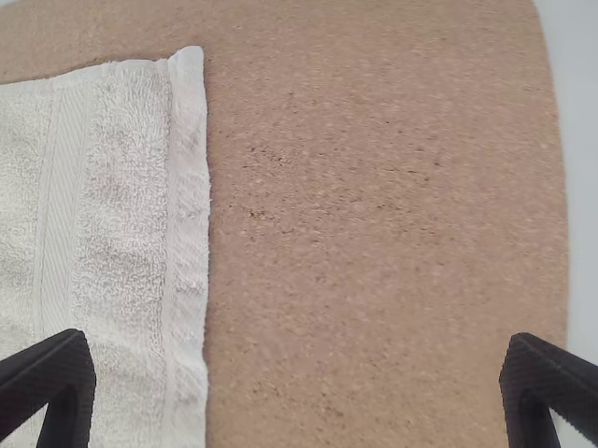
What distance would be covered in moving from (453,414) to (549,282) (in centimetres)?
6.6

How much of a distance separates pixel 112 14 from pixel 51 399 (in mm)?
215

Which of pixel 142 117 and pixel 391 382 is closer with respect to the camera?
pixel 391 382

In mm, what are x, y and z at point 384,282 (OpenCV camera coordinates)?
(30, 18, 196)

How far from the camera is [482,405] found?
7.31 inches

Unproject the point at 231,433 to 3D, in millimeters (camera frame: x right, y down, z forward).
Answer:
(-31, 82, 196)

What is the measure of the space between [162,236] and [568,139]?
7.12 inches

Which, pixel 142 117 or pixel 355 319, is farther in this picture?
pixel 142 117

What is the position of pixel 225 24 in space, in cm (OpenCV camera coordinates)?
(-3.7, -9.7, 21.7)

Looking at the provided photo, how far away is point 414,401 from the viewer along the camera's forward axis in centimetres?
18.9

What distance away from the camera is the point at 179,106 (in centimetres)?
21.3

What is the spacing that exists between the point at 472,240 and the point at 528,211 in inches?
1.09

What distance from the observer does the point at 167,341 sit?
0.200 m

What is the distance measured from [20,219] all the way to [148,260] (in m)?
0.080

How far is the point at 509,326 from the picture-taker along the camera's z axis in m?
0.188

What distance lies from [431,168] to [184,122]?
10.5cm

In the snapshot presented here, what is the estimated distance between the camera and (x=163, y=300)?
0.203 m

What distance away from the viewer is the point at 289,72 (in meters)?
0.210

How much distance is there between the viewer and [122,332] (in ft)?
0.672

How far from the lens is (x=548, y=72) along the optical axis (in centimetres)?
19.6
